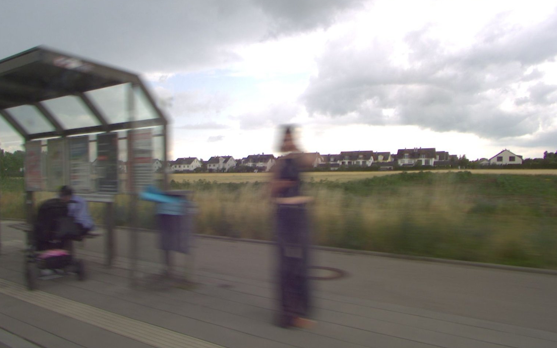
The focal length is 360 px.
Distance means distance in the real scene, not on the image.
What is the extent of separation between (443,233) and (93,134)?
5.76m

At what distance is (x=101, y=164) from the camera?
5301mm

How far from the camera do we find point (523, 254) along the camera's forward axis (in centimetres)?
571

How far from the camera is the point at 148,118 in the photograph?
4922mm

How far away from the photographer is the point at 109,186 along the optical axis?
5.29 m

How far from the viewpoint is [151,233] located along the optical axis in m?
8.94

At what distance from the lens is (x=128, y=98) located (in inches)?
170

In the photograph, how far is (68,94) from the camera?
4791 mm

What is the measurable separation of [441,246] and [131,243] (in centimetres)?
587

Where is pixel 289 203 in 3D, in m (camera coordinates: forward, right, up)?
(3.25, 0.09, -0.25)

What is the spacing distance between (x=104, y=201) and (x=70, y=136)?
4.28 feet

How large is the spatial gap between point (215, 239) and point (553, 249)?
19.7 feet

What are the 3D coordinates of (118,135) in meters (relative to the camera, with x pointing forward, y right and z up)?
(5.10, -2.31, 0.53)

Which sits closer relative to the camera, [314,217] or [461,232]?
[314,217]

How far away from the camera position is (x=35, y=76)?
4308mm

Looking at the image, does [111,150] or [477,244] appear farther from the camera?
[477,244]

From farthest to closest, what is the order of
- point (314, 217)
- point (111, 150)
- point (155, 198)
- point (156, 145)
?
point (111, 150)
point (156, 145)
point (155, 198)
point (314, 217)

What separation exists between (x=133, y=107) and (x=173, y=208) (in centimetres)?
127

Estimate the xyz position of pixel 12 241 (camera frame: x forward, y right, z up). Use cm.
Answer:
(734, -568, -139)

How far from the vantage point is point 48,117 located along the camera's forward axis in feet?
18.6

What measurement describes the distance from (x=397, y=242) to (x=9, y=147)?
7120 mm

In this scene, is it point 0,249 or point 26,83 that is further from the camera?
point 0,249

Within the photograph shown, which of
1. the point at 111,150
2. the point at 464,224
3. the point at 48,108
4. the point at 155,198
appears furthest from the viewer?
the point at 464,224
